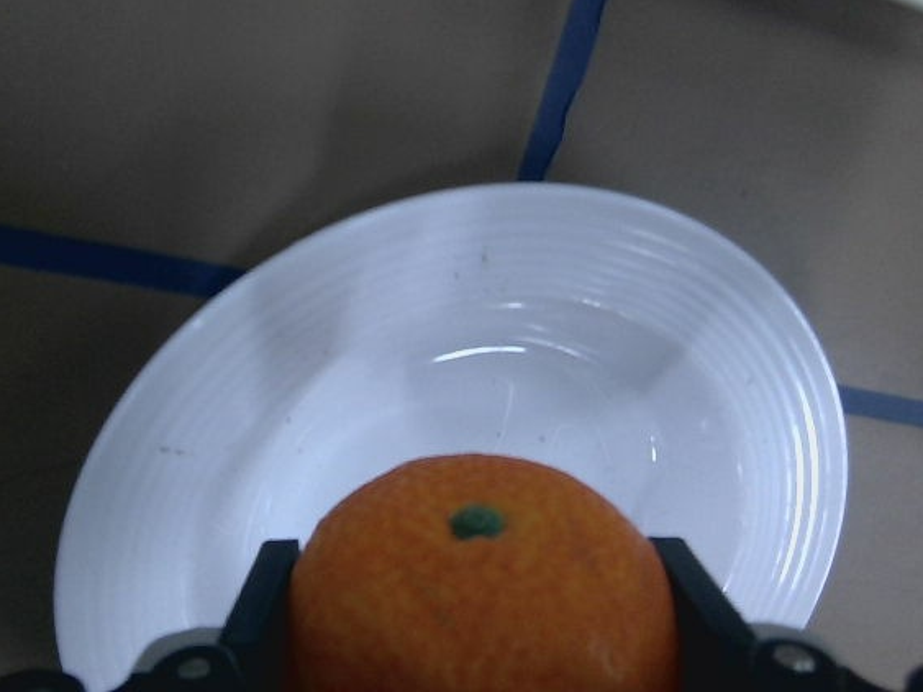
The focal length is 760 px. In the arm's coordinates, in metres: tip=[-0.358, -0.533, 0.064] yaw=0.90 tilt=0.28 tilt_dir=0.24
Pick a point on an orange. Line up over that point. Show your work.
Orange: pixel (466, 573)
Where the gripper would land: (403, 442)
Gap right in the image ≈ -0.009 m, after correcting for the viewing angle (in raw pixels, the point is right of the landing spot)
Gap up in the image ≈ 0.023 m, after correcting for the viewing angle (in raw pixels, the point is below the landing spot)
Image right, in the arm's axes = (cos(yaw), sin(yaw)) = (cos(0.90), sin(0.90)) = (0.622, 0.783)
Image up, in the arm's axes = (-sin(yaw), cos(yaw)) = (-0.783, 0.622)
Move = gap right × image right + gap up × image up = -0.009 × (0.622, 0.783) + 0.023 × (-0.783, 0.622) = (-0.024, 0.007) m
Goal = tip + move = (-0.358, -0.533) + (-0.024, 0.007) = (-0.382, -0.526) m
Distance to move = √((-0.024)² + 0.007²) = 0.025 m
Lined up already (within 0.02 m)? 0.025 ≥ 0.02, so no
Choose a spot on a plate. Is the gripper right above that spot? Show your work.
Plate: pixel (579, 330)
Where the gripper would land: (403, 442)
Gap right in the image ≈ 0.046 m
Gap up in the image ≈ 0.035 m
Image right, in the arm's axes = (cos(yaw), sin(yaw)) = (cos(0.90), sin(0.90)) = (0.622, 0.783)
Image up, in the arm's axes = (-sin(yaw), cos(yaw)) = (-0.783, 0.622)
Move = gap right × image right + gap up × image up = 0.046 × (0.622, 0.783) + 0.035 × (-0.783, 0.622) = (0.001, 0.058) m
Goal = tip + move = (-0.358, -0.533) + (0.001, 0.058) = (-0.357, -0.475) m
Distance to move = √(0.001² + 0.058²) = 0.058 m
Lined up (within 0.02 m)? 0.058 ≥ 0.02, so no
